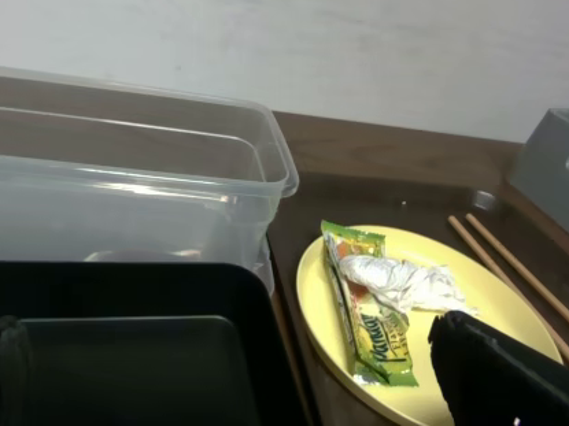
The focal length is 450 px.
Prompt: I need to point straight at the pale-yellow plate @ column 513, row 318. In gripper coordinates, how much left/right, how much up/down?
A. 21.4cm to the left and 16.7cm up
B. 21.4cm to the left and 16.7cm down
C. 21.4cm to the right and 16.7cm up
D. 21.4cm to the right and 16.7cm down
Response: D

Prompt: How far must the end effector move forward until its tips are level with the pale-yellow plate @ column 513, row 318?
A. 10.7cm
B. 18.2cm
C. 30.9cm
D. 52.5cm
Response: B

